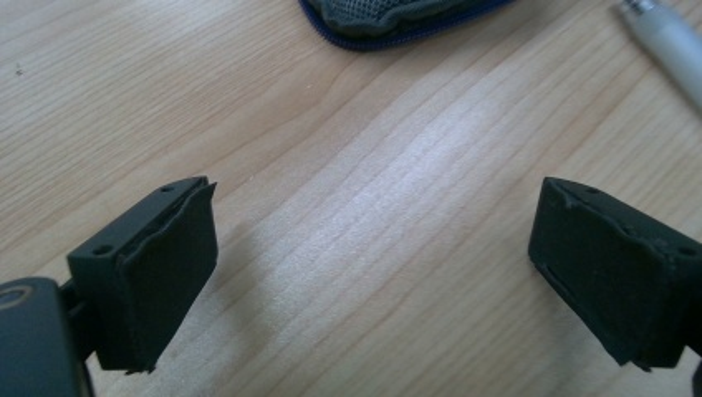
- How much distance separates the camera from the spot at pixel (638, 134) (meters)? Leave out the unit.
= 0.116
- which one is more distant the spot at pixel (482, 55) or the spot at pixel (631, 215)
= spot at pixel (482, 55)
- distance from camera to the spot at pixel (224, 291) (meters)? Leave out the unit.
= 0.103
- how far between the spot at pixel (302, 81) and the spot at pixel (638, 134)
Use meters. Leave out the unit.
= 0.114
